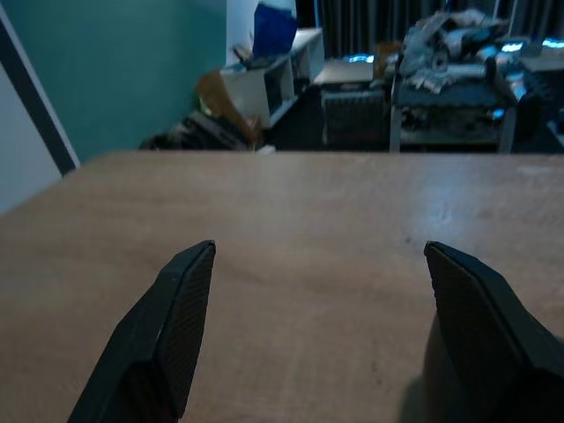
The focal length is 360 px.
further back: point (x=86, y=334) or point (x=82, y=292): point (x=82, y=292)
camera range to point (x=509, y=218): 11.7 in
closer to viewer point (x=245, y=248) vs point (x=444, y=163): point (x=245, y=248)
